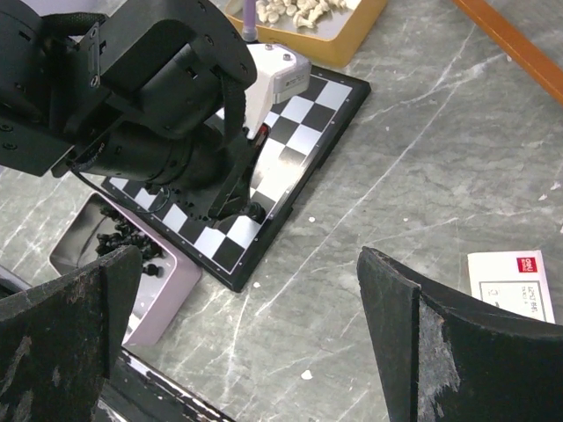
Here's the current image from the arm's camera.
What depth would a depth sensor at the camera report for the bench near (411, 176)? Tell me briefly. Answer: About 40.1 centimetres from the camera.
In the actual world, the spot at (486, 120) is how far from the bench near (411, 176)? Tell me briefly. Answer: Straight line: 9.2 centimetres.
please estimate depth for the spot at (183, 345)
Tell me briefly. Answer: 43.1 centimetres or so.
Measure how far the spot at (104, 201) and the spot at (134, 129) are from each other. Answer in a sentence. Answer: They're about 33.8 centimetres apart.
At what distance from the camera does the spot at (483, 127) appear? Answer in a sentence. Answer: The depth is 39.1 centimetres.
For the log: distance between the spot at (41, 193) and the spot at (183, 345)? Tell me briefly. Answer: 39.3 centimetres or so.
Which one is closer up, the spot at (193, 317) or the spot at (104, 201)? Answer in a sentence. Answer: The spot at (193, 317) is nearer.
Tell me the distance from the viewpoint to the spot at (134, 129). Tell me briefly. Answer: Looks like 22.3 centimetres.
